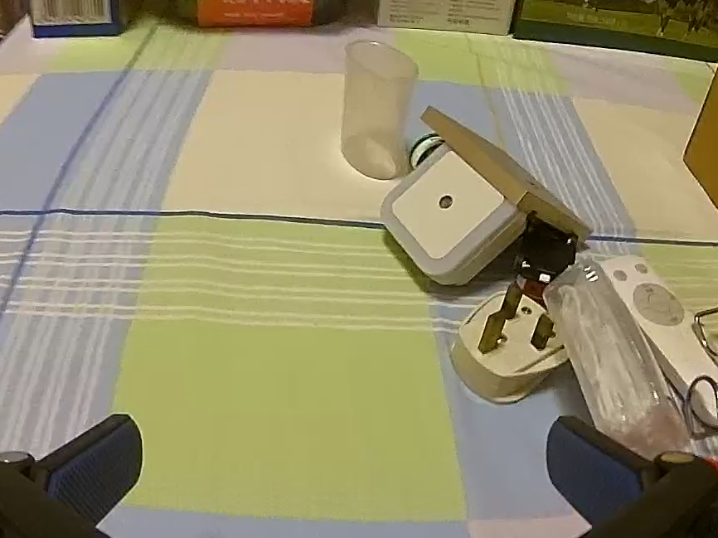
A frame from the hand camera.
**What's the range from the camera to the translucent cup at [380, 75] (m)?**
around 0.337 m

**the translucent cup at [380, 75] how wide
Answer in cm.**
around 3.7 cm

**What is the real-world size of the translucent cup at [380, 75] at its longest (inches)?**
around 3.3 in

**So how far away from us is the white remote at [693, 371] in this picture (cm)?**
around 27.2 cm

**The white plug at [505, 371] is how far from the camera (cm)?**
around 26.2 cm

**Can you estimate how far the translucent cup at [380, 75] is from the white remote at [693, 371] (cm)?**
around 23.2 cm

